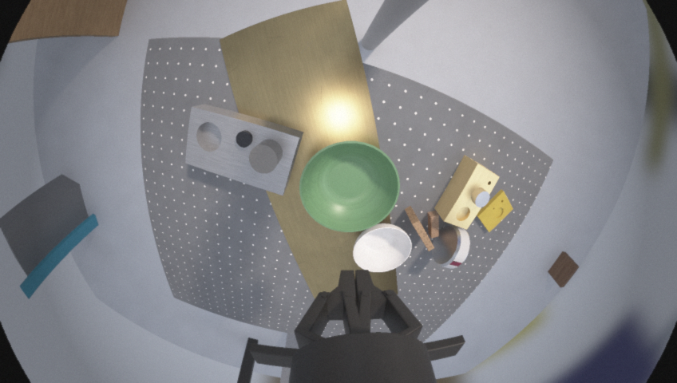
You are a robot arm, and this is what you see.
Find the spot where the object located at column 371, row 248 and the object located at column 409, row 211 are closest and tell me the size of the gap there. 17 mm.
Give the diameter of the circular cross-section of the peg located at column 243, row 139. 24 mm.
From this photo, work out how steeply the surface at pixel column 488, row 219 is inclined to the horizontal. 1°.
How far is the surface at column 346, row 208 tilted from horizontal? 39°.
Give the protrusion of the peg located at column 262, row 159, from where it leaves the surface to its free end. 33 mm.
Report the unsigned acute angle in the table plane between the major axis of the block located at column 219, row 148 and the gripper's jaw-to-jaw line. 20°.
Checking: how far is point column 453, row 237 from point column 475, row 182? 112 mm.
